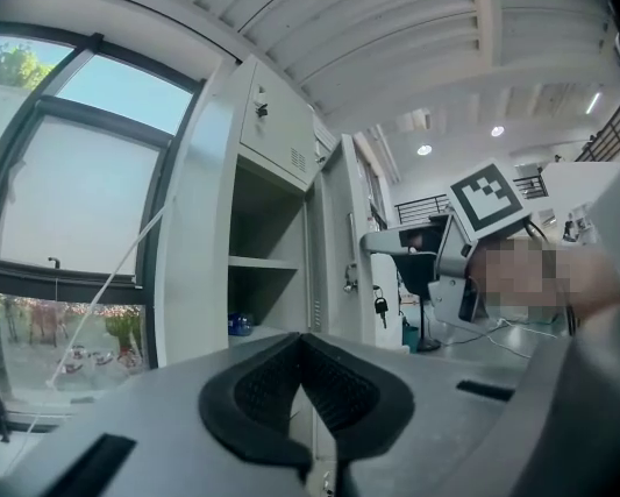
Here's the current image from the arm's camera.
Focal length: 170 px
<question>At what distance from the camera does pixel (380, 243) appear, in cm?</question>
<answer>21.3</answer>
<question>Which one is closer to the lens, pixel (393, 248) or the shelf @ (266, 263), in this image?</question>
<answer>pixel (393, 248)</answer>
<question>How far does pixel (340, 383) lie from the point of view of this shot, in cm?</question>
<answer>7.1</answer>
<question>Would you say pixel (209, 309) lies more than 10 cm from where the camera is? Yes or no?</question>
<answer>Yes.</answer>
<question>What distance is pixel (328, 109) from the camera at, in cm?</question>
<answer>169.9</answer>
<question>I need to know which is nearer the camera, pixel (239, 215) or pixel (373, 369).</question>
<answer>pixel (373, 369)</answer>
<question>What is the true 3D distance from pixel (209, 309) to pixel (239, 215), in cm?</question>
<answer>54.6</answer>
